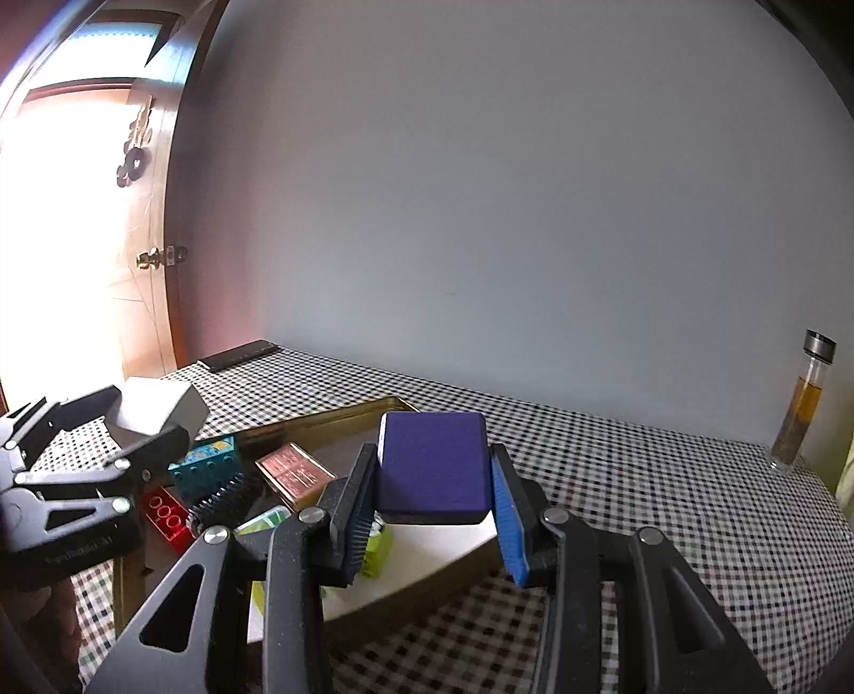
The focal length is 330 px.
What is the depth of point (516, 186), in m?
0.384
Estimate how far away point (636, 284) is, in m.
0.361
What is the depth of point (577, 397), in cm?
43.8
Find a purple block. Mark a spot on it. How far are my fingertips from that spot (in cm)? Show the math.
Where the fingertips would meet: pixel (433, 456), depth ~ 12.9 cm
Purple block: pixel (434, 458), depth ~ 10.4 cm
Ahead = object depth - fingertip depth = 10.4 - 12.9 = -2.5 cm
Right of the fingertips ~ 0.0 cm
Down from the fingertips ~ -0.6 cm
Distance = sqrt(ahead**2 + right**2 + down**2) = sqrt((-2.5)**2 + 0.0**2 + (-0.6)**2) = 2.6 cm
